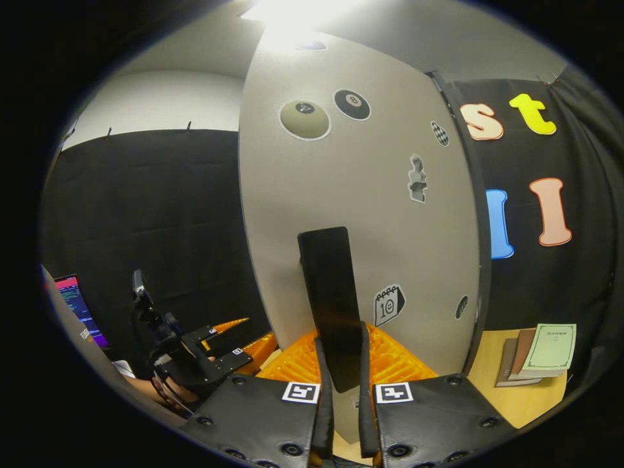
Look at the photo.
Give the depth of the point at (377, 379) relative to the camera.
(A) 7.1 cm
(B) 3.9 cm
A
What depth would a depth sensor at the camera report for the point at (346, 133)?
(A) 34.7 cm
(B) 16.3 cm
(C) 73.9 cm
B
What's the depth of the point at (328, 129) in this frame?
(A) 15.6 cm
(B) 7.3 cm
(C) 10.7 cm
A
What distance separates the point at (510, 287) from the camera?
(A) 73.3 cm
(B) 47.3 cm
B
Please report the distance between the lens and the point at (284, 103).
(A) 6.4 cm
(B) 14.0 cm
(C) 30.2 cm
B
